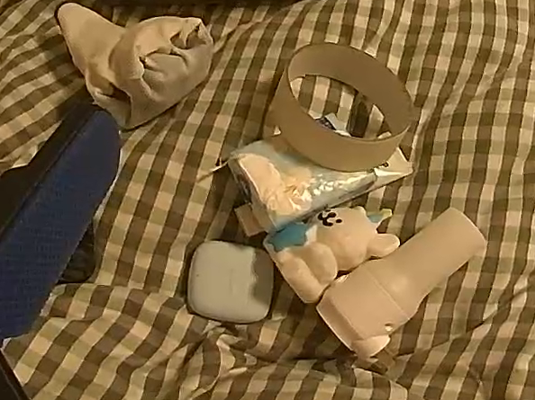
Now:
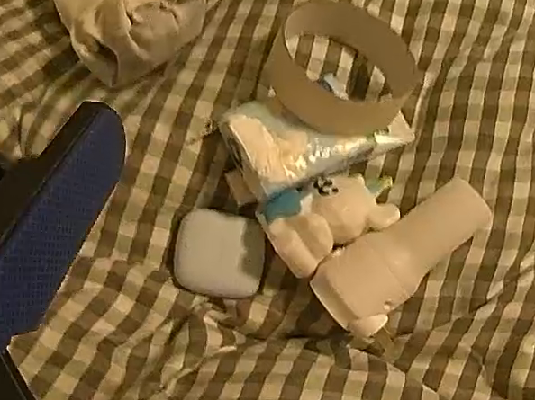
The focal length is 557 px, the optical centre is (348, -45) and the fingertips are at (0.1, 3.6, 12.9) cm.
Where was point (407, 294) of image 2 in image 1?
[407, 316]
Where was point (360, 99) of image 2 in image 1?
[360, 136]
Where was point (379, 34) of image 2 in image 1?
[377, 75]
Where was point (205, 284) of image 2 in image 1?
[217, 310]
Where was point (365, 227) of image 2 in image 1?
[366, 255]
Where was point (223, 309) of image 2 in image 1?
[235, 333]
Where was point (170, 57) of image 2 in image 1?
[181, 99]
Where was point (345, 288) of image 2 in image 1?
[349, 312]
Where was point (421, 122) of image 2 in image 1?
[417, 157]
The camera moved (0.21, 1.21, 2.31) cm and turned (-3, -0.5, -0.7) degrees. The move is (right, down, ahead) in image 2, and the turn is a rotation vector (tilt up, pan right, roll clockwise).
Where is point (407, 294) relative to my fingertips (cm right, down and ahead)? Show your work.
Same point in image 1: (407, 316)
Lens distortion: too large to triangulate
Depth by eye ~ 27.7 cm
Right of the camera ~ 3.4 cm
Down from the camera ~ 19.6 cm
Offset = (right, down, depth) - fingertips = (3.4, 19.6, 27.7) - (0.1, 3.6, 12.9) = (3.3, 16.0, 14.8) cm
Between the fingers? no
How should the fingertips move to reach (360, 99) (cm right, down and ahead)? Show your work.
Same point in image 1: (360, 136)
Lens distortion: small
With the camera's turn undone = (360, 136) rotated by (3, 0.5, 0.7) degrees = (363, 104)
Parallax in y = 104 - 99 = 5 px, too small to triangulate
Depth by eye ~ 36.5 cm
Right of the camera ~ 0.8 cm
Down from the camera ~ 9.7 cm
Offset = (right, down, depth) - fingertips = (0.8, 9.7, 36.5) - (0.1, 3.6, 12.9) = (0.7, 6.1, 23.6) cm
Between the fingers? no
